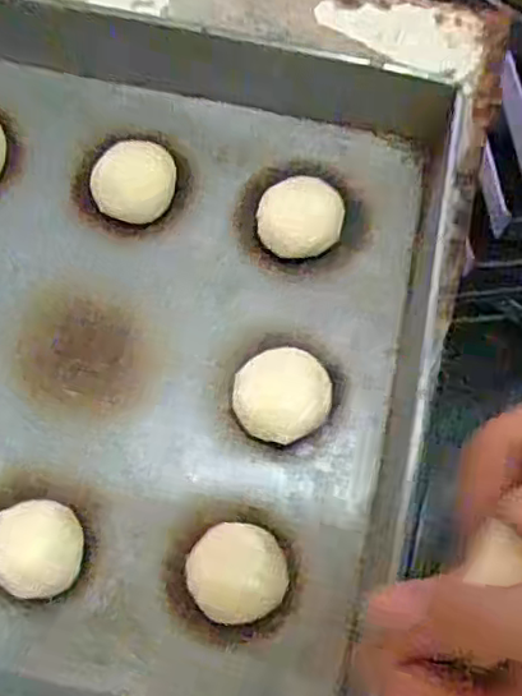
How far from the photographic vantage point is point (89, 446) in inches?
18.20

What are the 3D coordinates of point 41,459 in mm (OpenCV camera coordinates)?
(-133, 67, 460)

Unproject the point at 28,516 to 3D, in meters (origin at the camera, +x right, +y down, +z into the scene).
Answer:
(-0.136, 0.098, 0.443)

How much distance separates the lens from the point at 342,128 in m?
0.539

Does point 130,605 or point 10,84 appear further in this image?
point 10,84

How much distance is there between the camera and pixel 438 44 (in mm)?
569

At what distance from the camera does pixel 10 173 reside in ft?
1.716

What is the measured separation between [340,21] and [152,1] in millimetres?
138

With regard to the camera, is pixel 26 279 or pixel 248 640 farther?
pixel 26 279

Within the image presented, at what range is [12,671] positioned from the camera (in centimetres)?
43.2

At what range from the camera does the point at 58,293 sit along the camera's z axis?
0.496 m

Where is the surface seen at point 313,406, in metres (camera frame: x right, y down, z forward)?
(0.031, 0.035, 0.460)

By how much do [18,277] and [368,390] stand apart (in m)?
0.236

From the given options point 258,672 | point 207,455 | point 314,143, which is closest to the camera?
point 258,672

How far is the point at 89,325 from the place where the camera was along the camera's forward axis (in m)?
0.488

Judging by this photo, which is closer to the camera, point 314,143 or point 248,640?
point 248,640

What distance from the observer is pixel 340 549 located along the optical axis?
0.451 metres

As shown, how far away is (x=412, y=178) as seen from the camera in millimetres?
535

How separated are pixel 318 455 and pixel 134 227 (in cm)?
19.3

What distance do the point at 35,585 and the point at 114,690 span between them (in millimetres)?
74

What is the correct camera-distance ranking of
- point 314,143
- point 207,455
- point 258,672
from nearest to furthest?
point 258,672, point 207,455, point 314,143

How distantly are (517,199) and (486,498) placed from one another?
717 mm

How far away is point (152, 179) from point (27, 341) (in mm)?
132
